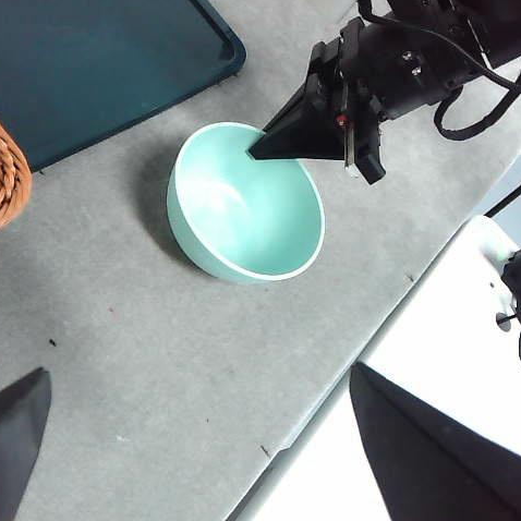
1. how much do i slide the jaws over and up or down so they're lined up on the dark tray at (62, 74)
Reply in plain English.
The horizontal and vertical correction to target the dark tray at (62, 74) is 10.9 centimeters to the left and 7.1 centimeters up.
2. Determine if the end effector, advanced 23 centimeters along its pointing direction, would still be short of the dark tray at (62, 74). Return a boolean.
True
